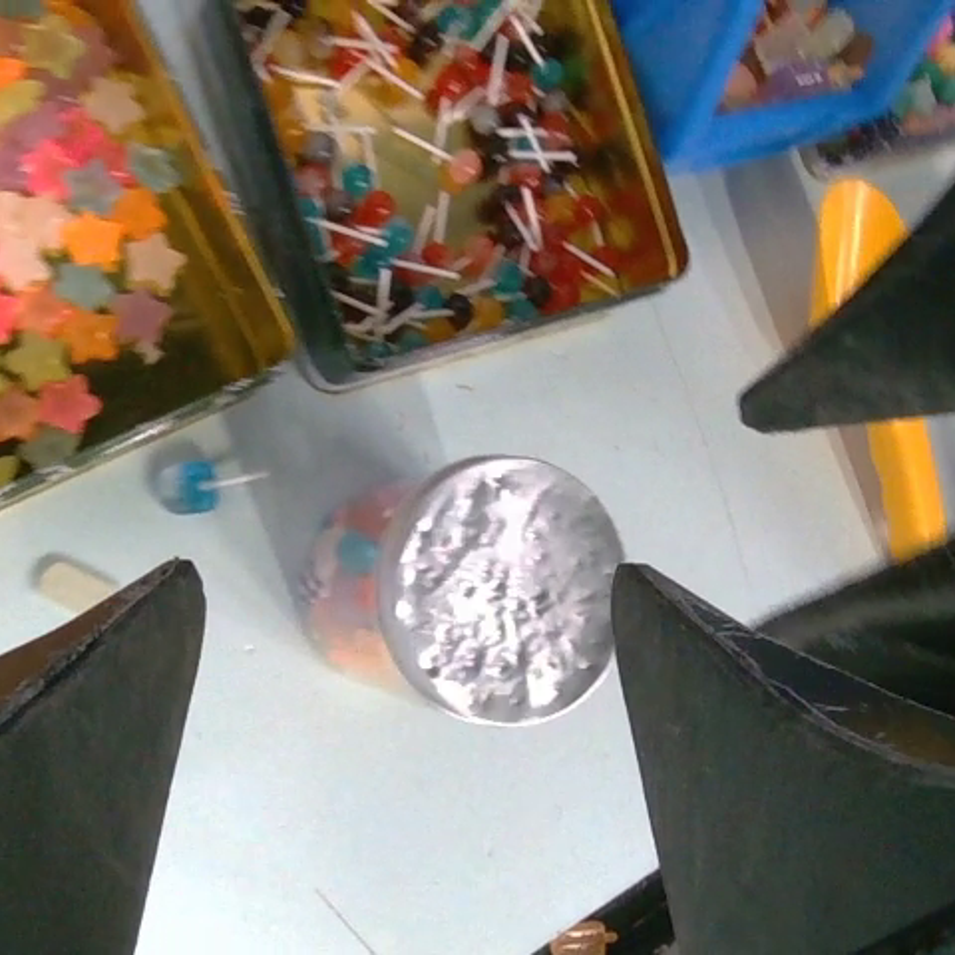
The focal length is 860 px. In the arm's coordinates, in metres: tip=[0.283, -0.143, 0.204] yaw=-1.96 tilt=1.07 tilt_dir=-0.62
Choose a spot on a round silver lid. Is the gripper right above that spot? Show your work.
Round silver lid: at (502, 548)
Going straight down, the gripper lands at: (207, 592)
Offset right in the picture ≈ 0.075 m
Offset up in the picture ≈ 0.013 m
Picture right, in the arm's axes = (cos(yaw), sin(yaw)) = (cos(-1.96), sin(-1.96)) = (-0.379, -0.925)
Picture up, in the arm's axes = (-sin(yaw), cos(yaw)) = (0.925, -0.379)
Move = offset right × picture right + offset up × picture up = 0.075 × (-0.379, -0.925) + 0.013 × (0.925, -0.379) = (-0.016, -0.074) m
Goal = tip + move = (0.283, -0.143) + (-0.016, -0.074) = (0.267, -0.217) m
Distance to move = √((-0.016)² + (-0.074)²) = 0.076 m
Lined up (within 0.02 m)? 0.076 ≥ 0.02, so no
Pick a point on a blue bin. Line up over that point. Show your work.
Blue bin: at (671, 54)
Going straight down, the gripper lands at: (207, 592)
Offset right in the picture ≈ 0.176 m
Offset up in the picture ≈ 0.227 m
Picture right, in the arm's axes = (cos(yaw), sin(yaw)) = (cos(-1.96), sin(-1.96)) = (-0.379, -0.925)
Picture up, in the arm's axes = (-sin(yaw), cos(yaw)) = (0.925, -0.379)
Move = offset right × picture right + offset up × picture up = 0.176 × (-0.379, -0.925) + 0.227 × (0.925, -0.379) = (0.143, -0.249) m
Goal = tip + move = (0.283, -0.143) + (0.143, -0.249) = (0.426, -0.392) m
Distance to move = √(0.143² + (-0.249)²) = 0.287 m
Lined up to begin with (within 0.02 m)? 0.287 ≥ 0.02, so no
